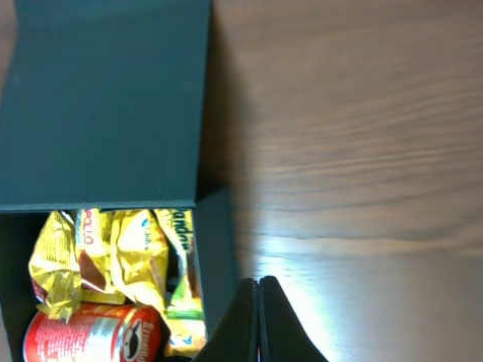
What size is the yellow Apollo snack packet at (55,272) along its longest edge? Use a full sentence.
The object referred to as the yellow Apollo snack packet at (55,272) is roughly 94 mm long.
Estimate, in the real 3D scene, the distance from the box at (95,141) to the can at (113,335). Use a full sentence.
The box at (95,141) and the can at (113,335) are 168 mm apart.
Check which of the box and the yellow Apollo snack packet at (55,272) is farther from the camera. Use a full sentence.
Checking the box against the yellow Apollo snack packet at (55,272), the farther from the camera turns out to be the yellow Apollo snack packet.
